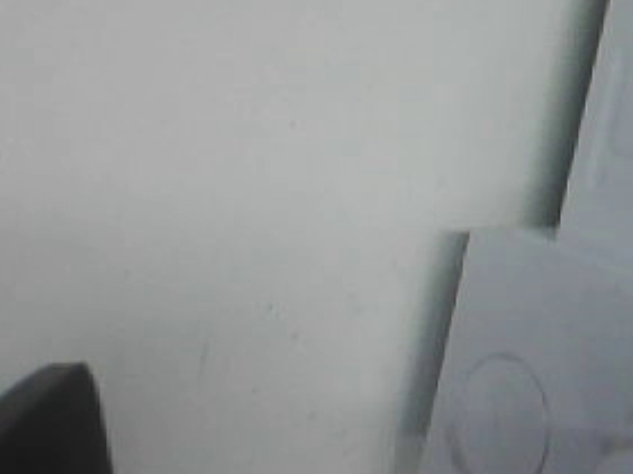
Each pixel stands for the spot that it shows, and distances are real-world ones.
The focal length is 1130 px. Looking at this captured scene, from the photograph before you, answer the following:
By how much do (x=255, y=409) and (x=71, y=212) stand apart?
0.263 ft

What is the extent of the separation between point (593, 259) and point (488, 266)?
36mm

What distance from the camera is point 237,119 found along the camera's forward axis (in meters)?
0.287

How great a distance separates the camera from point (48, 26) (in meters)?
0.256

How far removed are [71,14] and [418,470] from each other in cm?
17.7

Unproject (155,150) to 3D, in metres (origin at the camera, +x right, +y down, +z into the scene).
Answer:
(-0.038, -0.021, 0.278)

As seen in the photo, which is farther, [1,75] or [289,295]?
[289,295]

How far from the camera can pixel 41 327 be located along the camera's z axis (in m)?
0.277

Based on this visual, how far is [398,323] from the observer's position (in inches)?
13.28

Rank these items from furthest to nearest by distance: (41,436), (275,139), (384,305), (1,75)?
(384,305) → (275,139) → (1,75) → (41,436)

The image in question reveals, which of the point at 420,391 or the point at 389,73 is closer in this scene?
the point at 389,73

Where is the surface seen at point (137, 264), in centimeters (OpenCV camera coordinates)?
(-4.3, 0.6, 28.5)

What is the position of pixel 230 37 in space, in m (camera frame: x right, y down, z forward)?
(-0.021, -0.049, 0.279)

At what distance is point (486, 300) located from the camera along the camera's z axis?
1.022 ft

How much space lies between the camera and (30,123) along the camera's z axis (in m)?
0.260

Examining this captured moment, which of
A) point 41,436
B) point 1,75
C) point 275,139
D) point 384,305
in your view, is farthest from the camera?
point 384,305

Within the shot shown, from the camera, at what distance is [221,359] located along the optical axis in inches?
12.09

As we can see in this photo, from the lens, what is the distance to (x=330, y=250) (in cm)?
31.5

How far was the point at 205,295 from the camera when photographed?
298mm

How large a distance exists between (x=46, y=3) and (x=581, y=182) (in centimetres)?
14.0

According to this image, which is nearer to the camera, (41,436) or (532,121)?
(41,436)

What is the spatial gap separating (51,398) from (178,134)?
17.0cm
